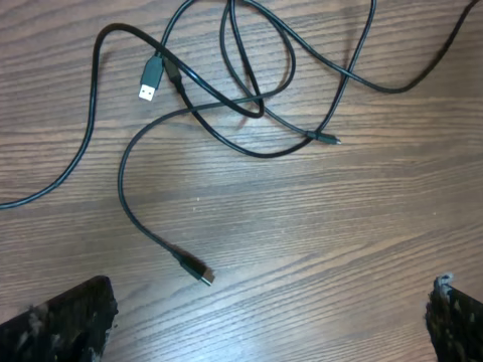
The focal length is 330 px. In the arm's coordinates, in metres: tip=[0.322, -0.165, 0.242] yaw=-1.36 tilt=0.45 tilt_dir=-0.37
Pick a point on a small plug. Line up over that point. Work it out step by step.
Small plug: at (152, 73)
Spot straight below the gripper: (211, 193)
Error right in the picture ~ -0.056 m
Error up in the picture ~ 0.115 m
Picture right, in the arm's axes = (cos(yaw), sin(yaw)) = (cos(-1.36), sin(-1.36)) = (0.209, -0.978)
Picture up, in the arm's axes = (-sin(yaw), cos(yaw)) = (0.978, 0.209)
Move = error right * picture right + error up * picture up = -0.056 * (0.209, -0.978) + 0.115 * (0.978, 0.209) = (0.101, 0.079) m
Target = tip + move = (0.322, -0.165) + (0.101, 0.079) = (0.423, -0.086) m
Length of the move = sqrt(0.101**2 + 0.079**2) = 0.128 m
Already lined up (within 0.02 m)? 0.128 >= 0.02, so no
